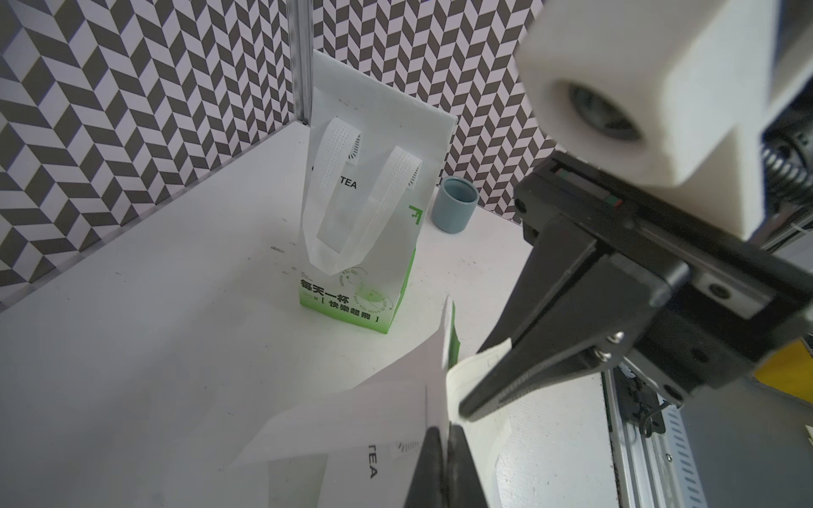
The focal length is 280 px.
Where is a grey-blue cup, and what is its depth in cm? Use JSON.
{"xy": [454, 204], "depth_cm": 50.4}
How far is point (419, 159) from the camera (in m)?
0.25
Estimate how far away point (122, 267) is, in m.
0.34
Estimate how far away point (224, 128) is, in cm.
46.2
